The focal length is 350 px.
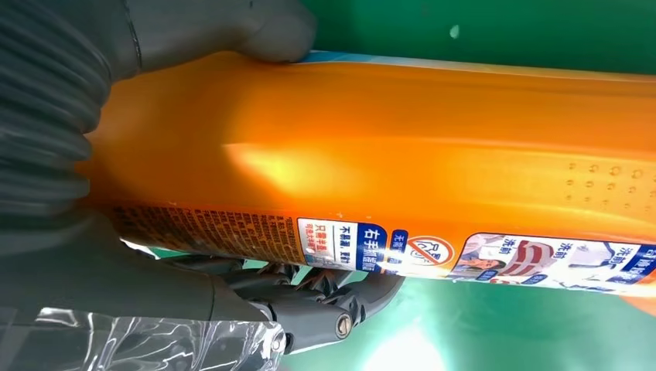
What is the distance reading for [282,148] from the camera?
10.0 cm

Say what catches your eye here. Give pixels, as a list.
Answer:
- bottle (403, 162)
